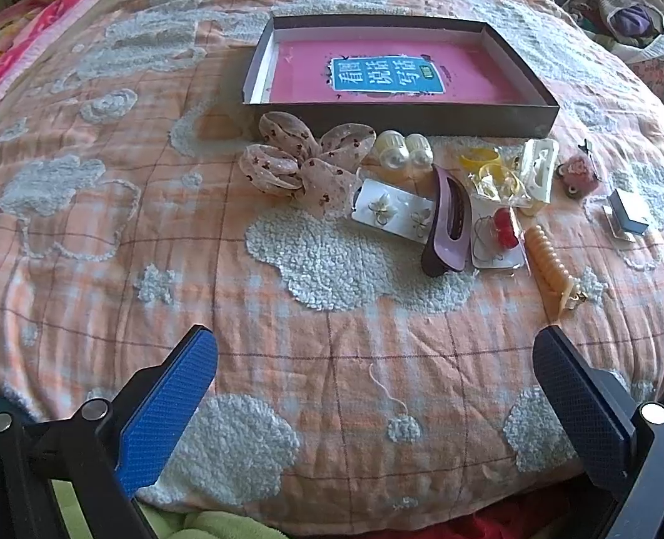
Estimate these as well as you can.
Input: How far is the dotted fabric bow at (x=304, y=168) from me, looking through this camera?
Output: about 26.7cm
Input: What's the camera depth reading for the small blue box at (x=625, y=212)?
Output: about 26.3cm
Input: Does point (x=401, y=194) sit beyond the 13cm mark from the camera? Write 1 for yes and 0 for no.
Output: 1
